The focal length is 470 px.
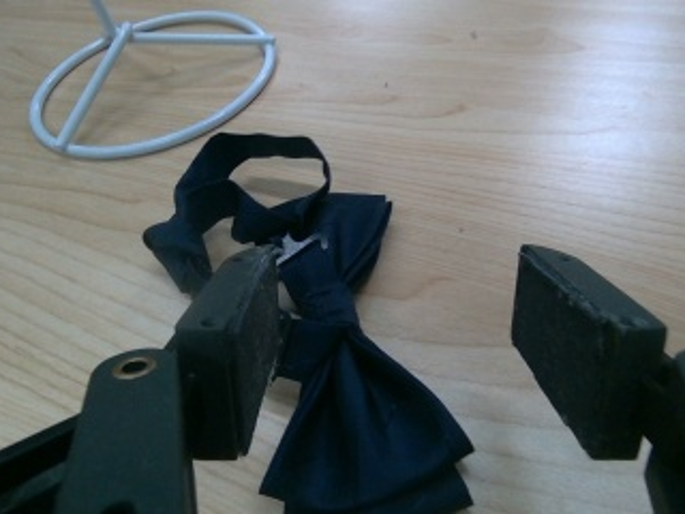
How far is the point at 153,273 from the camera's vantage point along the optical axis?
0.588 ft

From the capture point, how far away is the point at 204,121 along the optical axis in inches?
8.91

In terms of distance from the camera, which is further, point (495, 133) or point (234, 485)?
point (495, 133)

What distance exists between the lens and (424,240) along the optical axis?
17.0cm

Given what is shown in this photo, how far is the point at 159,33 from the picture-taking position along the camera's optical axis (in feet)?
0.933

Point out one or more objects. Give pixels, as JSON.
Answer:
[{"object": "bow tie", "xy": [337, 322]}]

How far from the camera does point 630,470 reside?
0.383 feet

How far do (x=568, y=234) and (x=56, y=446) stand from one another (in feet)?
0.519

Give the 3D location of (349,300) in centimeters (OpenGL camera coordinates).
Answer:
(0.2, -1.2, -13.2)

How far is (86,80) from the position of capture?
276 millimetres

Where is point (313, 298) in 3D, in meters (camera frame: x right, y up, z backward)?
(-0.008, -0.011, -0.127)

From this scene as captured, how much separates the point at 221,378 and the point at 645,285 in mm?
139

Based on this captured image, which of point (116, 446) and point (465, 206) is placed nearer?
point (116, 446)

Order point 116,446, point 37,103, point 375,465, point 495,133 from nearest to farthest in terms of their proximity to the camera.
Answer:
point 116,446 → point 375,465 → point 495,133 → point 37,103

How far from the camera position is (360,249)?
156 millimetres

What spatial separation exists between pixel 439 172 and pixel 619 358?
132 millimetres

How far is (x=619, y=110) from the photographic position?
197 millimetres

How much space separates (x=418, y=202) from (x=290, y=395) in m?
0.088
